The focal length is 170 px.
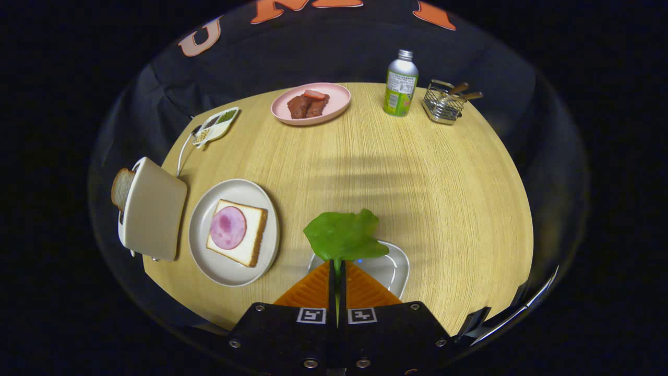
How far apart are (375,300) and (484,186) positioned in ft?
1.083

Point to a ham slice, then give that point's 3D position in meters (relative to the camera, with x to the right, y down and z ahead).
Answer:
(227,227), at (-0.179, 0.060, 0.230)

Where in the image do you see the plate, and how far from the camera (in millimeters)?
[204,255], 221 millimeters

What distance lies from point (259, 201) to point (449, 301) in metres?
0.365

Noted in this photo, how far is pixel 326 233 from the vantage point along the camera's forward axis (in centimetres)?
16.6

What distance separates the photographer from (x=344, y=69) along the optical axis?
1.493 ft

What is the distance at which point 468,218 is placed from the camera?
23.0 cm

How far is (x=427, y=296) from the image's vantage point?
18.5cm

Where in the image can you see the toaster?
[154,209]

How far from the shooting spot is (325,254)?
5.85 inches

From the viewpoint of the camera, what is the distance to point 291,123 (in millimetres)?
337

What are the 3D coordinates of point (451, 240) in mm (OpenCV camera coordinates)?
(178, 83, 219)

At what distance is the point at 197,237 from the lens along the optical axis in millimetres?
230

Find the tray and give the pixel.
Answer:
(393, 269)

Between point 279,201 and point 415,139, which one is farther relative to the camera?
point 415,139

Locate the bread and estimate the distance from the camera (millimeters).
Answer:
[249, 230], 233 millimeters

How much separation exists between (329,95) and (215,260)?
512 mm

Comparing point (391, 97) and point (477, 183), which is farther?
point (391, 97)

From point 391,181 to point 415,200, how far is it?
52mm

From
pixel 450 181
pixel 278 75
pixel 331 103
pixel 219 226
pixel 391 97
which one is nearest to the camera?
pixel 219 226

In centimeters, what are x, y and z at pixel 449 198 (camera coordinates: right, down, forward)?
(18.8, 0.7, 25.0)

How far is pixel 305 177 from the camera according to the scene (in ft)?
0.958

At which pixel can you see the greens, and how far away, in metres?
[344,236], 0.161 metres
